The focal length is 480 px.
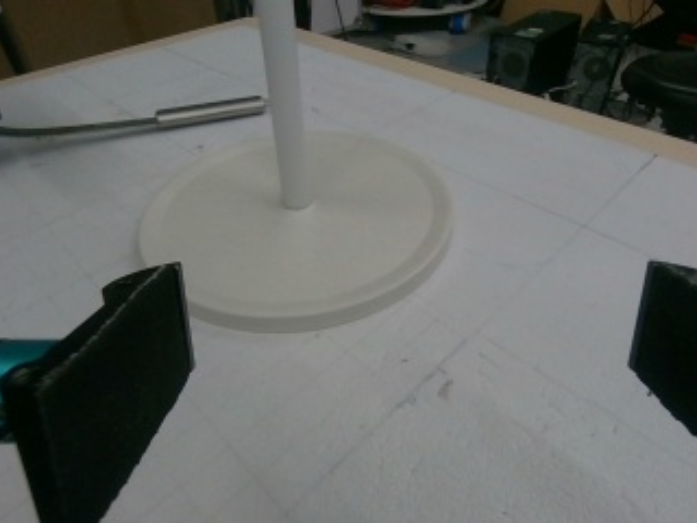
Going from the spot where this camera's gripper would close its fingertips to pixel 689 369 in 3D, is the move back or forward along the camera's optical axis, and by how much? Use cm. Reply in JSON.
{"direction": "back", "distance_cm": 3.5}

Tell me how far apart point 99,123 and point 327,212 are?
11.56 inches

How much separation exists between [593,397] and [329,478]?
124 mm

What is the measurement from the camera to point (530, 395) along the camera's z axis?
0.709ft

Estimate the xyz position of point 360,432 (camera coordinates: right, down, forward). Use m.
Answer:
(0.005, 0.075, 0.207)

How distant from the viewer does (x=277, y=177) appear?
35.0 centimetres

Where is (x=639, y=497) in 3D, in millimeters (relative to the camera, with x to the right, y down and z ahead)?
(113, 92, 180)

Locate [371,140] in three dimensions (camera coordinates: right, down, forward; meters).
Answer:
(0.019, -0.099, 0.386)

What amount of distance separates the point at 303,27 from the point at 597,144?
1379 mm

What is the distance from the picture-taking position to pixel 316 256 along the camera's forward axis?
0.281 meters

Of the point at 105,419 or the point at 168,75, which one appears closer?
the point at 105,419

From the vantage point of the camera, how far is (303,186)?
0.310 metres

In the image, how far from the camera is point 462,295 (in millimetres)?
267

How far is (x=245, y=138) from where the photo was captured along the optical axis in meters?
0.425

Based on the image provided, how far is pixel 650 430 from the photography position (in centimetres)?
20.0

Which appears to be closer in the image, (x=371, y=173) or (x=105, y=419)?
(x=105, y=419)

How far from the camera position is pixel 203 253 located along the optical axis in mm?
288

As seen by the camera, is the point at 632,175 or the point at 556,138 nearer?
the point at 632,175

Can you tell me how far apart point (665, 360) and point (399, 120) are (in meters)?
0.388

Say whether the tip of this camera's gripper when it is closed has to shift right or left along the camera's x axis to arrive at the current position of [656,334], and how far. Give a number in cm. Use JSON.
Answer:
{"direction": "right", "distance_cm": 4.4}

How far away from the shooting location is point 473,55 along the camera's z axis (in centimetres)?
247.7

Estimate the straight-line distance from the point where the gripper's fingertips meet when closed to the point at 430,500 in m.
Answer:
0.114

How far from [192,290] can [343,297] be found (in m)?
0.084

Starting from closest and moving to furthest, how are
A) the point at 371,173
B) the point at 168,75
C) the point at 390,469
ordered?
1. the point at 390,469
2. the point at 371,173
3. the point at 168,75

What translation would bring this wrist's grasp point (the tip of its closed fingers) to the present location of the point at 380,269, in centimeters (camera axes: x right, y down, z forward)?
(0.7, -0.2, 15.7)

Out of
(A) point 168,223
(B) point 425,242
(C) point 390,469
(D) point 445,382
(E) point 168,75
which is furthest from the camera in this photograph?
(E) point 168,75

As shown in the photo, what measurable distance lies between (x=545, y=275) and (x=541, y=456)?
11.4 cm
